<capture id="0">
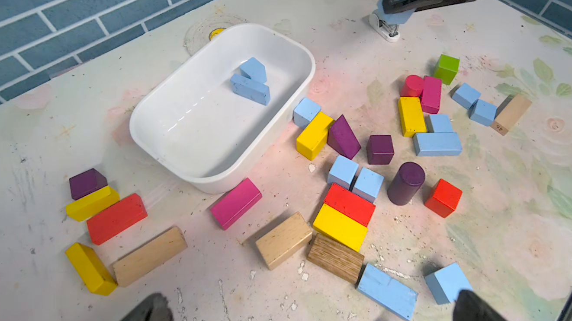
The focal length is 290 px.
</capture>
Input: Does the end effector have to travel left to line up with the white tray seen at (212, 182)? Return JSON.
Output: {"result": true}
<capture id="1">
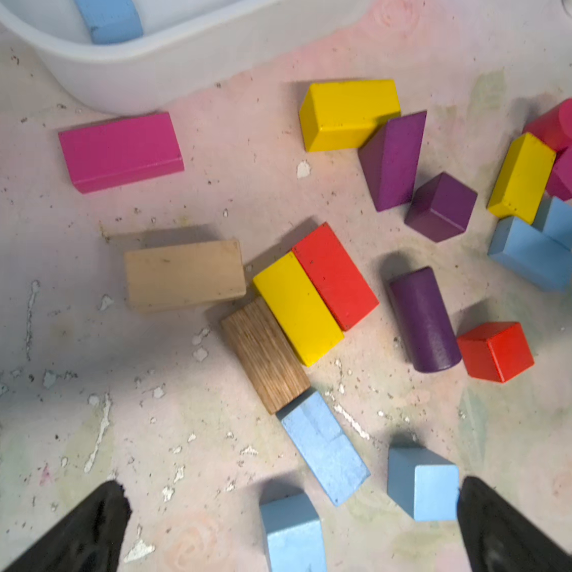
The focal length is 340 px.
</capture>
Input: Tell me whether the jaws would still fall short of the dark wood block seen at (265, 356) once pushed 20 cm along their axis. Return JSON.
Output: {"result": false}
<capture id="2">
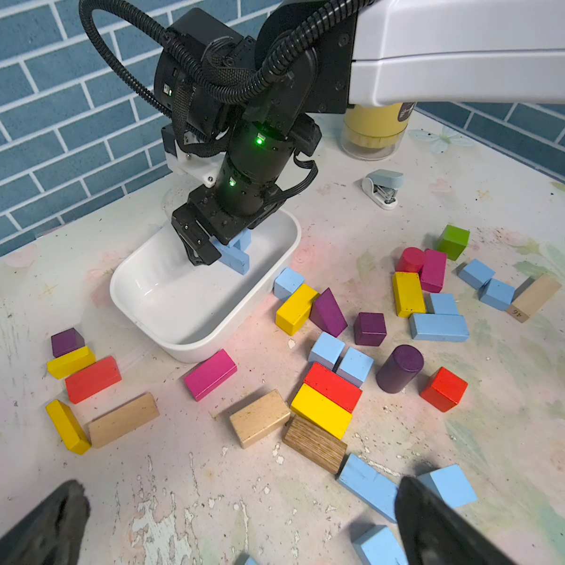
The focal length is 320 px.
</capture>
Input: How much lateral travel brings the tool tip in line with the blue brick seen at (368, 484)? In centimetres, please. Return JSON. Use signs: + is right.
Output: {"right_cm": 12.5}
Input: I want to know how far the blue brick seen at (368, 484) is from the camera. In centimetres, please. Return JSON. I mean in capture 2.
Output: {"result_cm": 30.3}
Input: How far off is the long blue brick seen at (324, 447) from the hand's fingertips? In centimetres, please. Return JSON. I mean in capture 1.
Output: {"result_cm": 11.1}
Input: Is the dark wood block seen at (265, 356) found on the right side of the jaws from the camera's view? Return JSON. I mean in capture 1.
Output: {"result": false}
